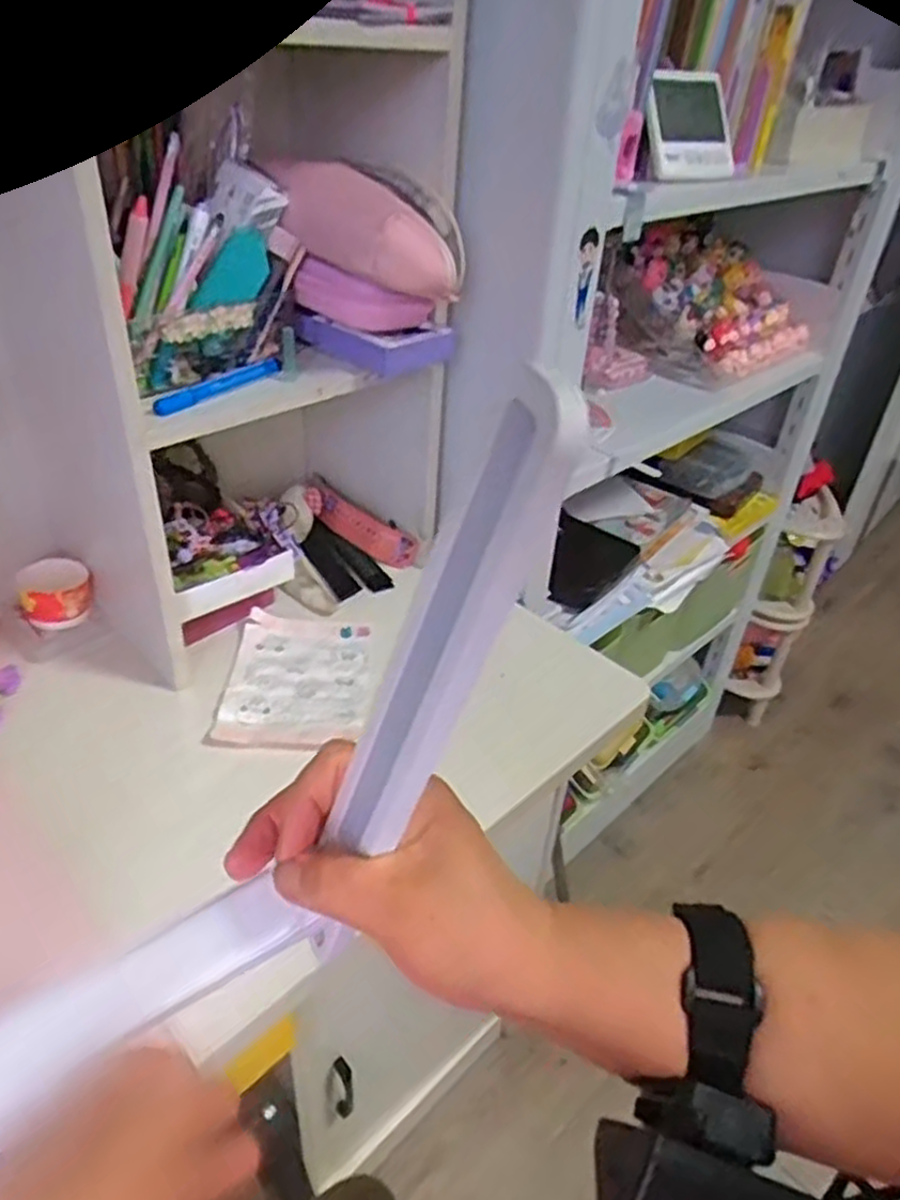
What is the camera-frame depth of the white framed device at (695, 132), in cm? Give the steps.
Edges: (689, 71), (689, 181)
Physical size parallel to the image plane ≈ 11.2 cm
Apparent size = 181 - 71 = 110 px
Focal length ≈ 790 px
Distance = focal length * physical size / apparent size = 790 * 11.2 / 110 = 80.4 cm
